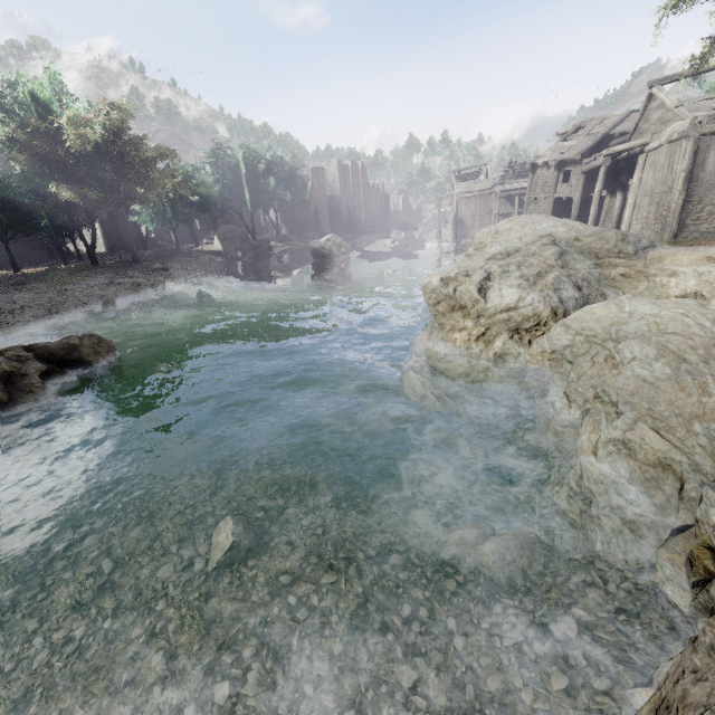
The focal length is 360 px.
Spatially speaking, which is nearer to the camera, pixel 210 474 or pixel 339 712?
pixel 339 712

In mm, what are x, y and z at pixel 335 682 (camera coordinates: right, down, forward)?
(-231, 3445, 3795)

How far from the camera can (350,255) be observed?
36969 mm

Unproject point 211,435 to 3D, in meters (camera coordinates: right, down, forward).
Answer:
(-3.55, 1.89, 8.71)

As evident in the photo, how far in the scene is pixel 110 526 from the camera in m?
6.16

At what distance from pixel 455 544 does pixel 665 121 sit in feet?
85.2

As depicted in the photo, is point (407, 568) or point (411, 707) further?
point (407, 568)

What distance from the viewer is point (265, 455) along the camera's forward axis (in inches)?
306

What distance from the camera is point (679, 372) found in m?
5.69

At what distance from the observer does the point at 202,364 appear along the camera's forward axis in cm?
1353

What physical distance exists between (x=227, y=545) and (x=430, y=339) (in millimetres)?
7679

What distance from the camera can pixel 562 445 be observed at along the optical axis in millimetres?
7008

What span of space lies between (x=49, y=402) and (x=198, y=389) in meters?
3.46

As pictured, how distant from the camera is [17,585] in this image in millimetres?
5285

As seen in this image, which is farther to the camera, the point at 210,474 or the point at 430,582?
the point at 210,474

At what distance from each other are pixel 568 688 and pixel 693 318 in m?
6.79

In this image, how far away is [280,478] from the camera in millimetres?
7008

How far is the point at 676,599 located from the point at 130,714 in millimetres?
5730

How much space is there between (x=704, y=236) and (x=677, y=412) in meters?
19.5

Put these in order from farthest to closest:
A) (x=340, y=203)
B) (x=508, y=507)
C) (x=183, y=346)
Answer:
1. (x=340, y=203)
2. (x=183, y=346)
3. (x=508, y=507)

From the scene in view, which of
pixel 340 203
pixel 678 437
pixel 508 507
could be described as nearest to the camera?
pixel 678 437

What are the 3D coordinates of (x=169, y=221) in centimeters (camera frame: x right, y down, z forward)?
(-1799, -1297, 3416)

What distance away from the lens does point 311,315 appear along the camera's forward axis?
64.7 ft
